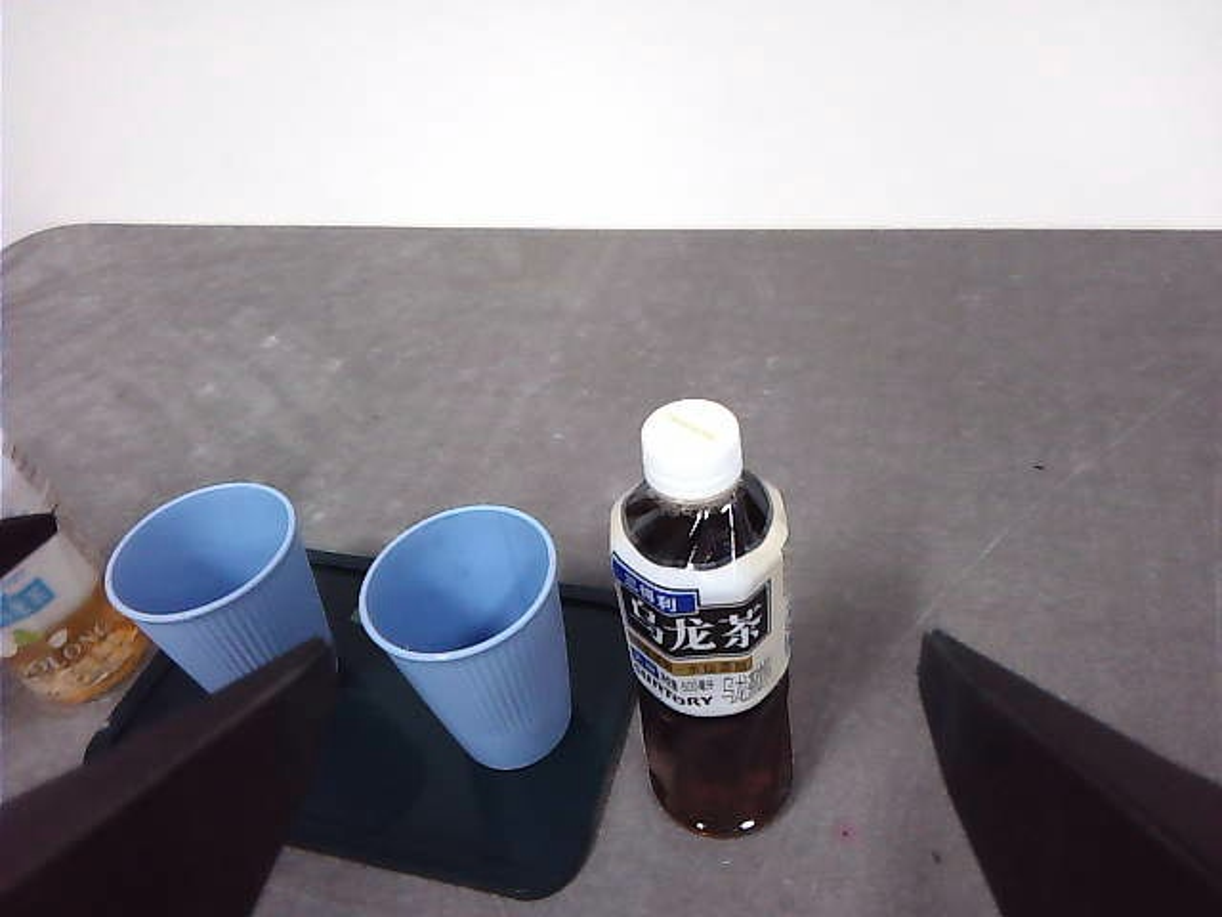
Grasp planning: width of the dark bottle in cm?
5.7
